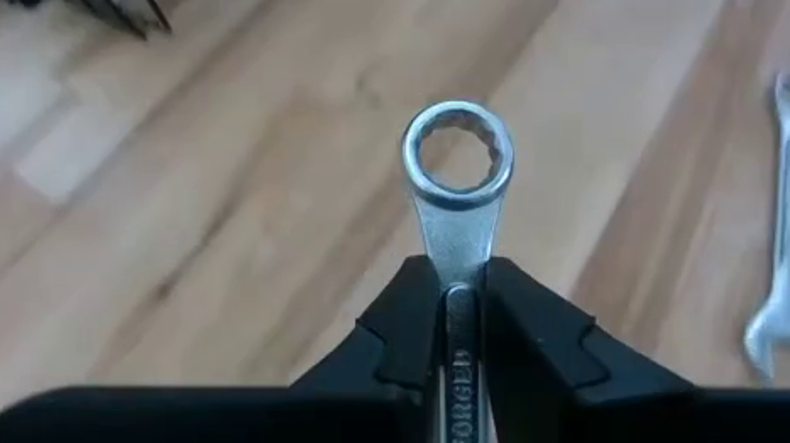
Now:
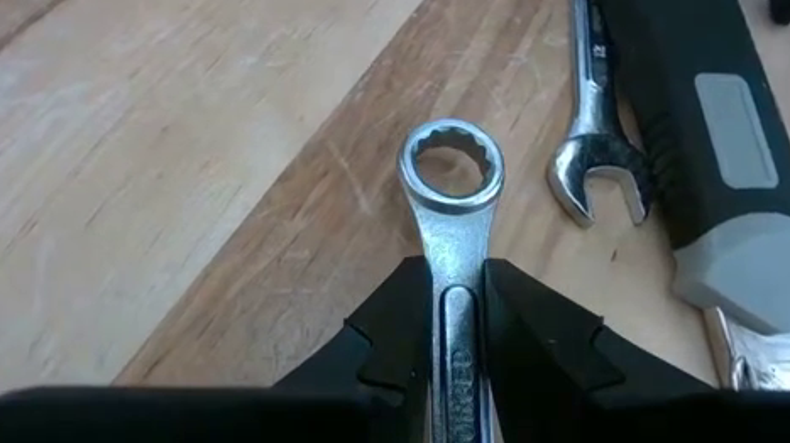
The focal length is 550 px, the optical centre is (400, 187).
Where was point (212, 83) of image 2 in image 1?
hidden
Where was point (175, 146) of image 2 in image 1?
hidden
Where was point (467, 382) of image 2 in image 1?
moved
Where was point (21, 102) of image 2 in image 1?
hidden
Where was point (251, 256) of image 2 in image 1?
hidden
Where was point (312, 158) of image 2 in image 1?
hidden
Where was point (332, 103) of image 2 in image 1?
hidden
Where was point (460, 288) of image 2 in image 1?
moved
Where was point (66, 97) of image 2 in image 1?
hidden
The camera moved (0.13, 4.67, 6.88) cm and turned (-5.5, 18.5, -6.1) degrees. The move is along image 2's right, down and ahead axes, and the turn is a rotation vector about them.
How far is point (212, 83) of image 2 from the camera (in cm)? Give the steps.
Same point in image 1: hidden, so can't triangulate
Estimated depth ≈ 12.5 cm
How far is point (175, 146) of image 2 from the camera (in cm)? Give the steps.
Same point in image 1: hidden, so can't triangulate
Estimated depth ≈ 11.7 cm
